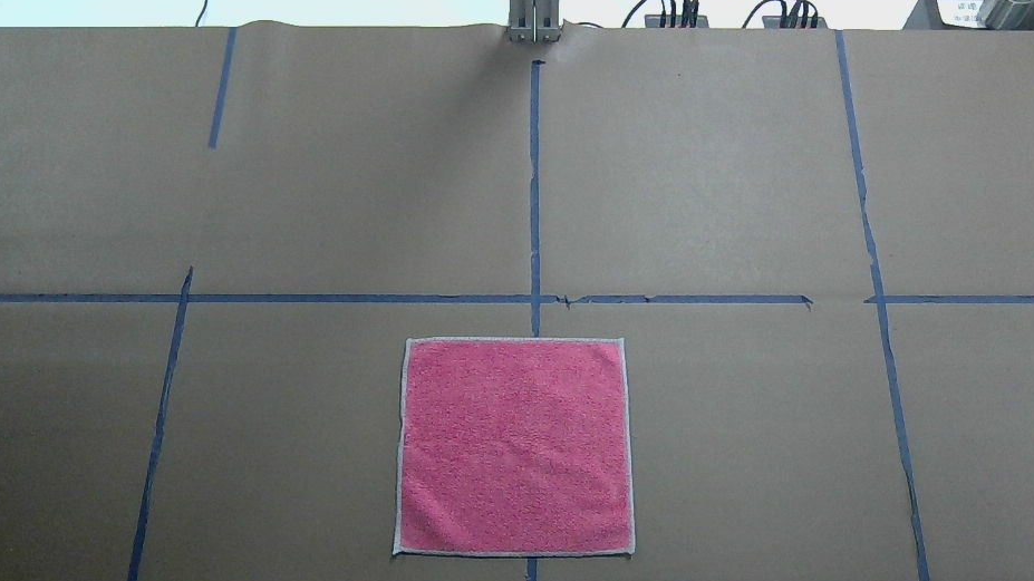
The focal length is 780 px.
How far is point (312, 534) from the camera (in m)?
0.798
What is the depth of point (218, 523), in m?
0.800
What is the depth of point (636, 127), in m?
0.982
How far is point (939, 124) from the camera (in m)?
0.987
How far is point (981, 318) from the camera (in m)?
0.894
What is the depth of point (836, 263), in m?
0.923
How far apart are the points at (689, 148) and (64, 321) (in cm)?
76.5
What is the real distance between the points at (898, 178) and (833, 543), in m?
0.470
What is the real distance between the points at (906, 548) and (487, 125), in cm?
69.1
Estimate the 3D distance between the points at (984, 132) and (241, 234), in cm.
92.7
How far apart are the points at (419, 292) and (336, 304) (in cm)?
9.6
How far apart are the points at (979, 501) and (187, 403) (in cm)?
85.3
